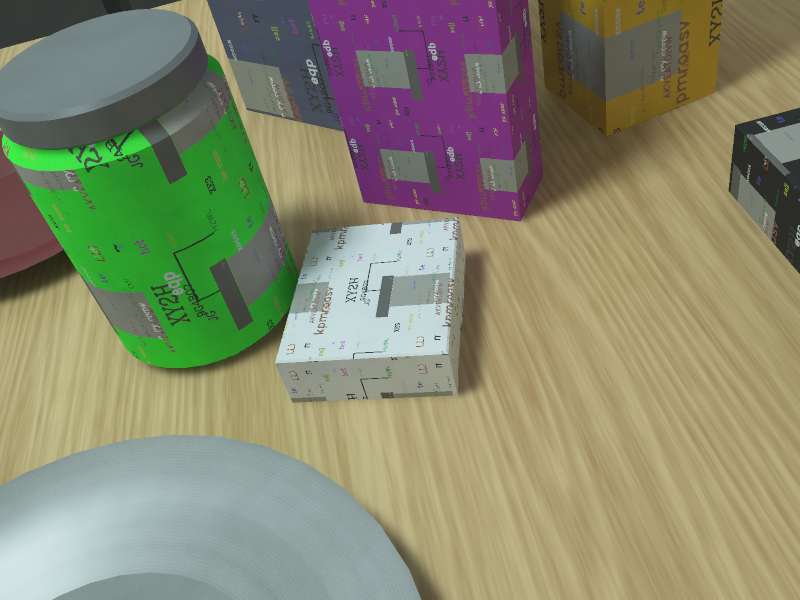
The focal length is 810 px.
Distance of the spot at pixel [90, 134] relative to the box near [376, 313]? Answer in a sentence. The actual distance between the box near [376, 313] and the spot at pixel [90, 134] is close to 5.0 in.
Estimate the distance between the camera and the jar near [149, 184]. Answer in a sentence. The jar near [149, 184] lies at roughly 11.6 in from the camera.
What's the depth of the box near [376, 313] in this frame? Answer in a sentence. Relative to the camera, the box near [376, 313] sits at a depth of 12.9 in.
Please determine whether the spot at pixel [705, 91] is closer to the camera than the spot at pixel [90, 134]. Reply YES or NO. NO
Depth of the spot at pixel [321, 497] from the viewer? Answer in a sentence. The z-distance from the camera to the spot at pixel [321, 497] is 11.0 in.
